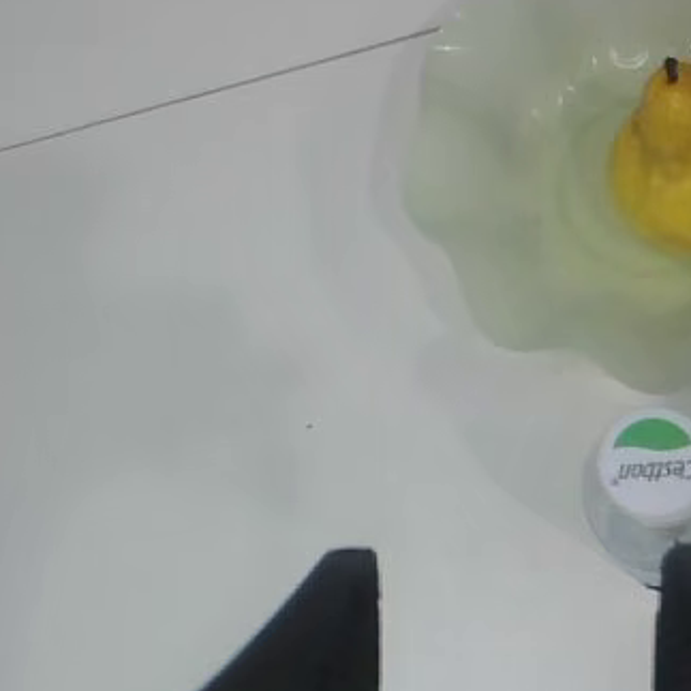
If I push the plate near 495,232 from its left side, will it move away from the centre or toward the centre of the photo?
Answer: away from the centre
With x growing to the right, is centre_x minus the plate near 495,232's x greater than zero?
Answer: no
